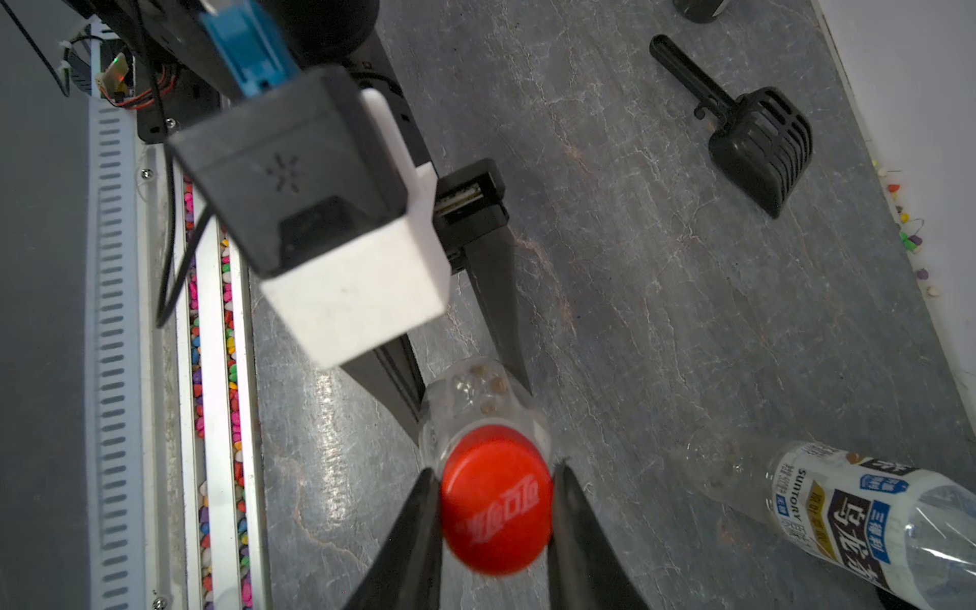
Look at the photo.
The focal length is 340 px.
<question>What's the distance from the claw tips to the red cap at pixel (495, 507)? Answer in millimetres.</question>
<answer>10</answer>
